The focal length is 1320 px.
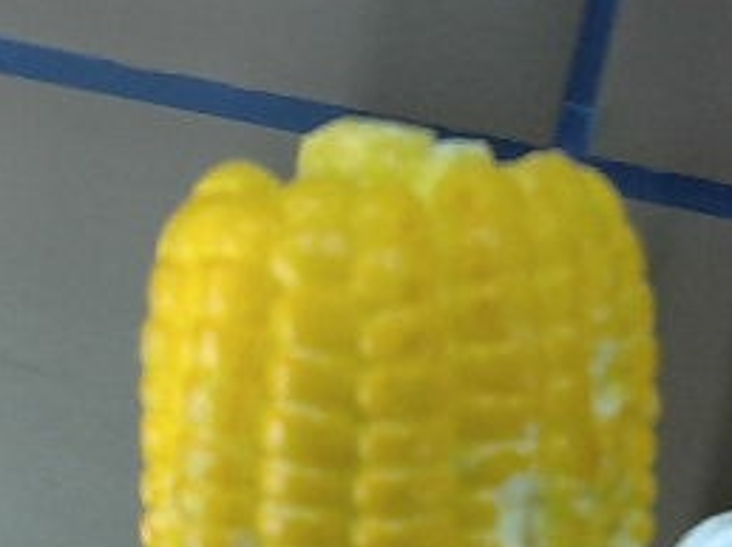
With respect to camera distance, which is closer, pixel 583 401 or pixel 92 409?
pixel 583 401

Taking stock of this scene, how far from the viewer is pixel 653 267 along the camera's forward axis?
0.41 metres

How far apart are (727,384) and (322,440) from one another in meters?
0.32

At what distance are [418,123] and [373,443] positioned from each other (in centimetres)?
29.4

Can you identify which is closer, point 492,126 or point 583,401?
point 583,401

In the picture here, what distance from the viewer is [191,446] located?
0.12 m

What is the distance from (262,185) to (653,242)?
0.30 metres

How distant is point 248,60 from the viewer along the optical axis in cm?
39.4

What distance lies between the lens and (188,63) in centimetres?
39.3

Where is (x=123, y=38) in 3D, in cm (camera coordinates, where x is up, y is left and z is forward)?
(6.8, 7.1, 39.1)

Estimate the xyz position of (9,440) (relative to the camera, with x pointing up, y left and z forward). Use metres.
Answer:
(-0.049, 0.106, 0.383)

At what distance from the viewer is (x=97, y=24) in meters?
0.39

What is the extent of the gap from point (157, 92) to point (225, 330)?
28.7 centimetres

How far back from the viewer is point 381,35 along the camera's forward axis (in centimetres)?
39.9

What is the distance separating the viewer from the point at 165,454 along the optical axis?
0.12 m

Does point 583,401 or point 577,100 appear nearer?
point 583,401

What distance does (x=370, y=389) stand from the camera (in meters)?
0.11

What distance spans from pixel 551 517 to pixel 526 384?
1.3 cm

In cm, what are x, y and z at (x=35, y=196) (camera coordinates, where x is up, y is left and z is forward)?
(2.3, 9.7, 38.6)

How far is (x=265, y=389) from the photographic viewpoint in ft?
0.37

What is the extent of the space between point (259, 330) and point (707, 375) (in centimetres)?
31.4
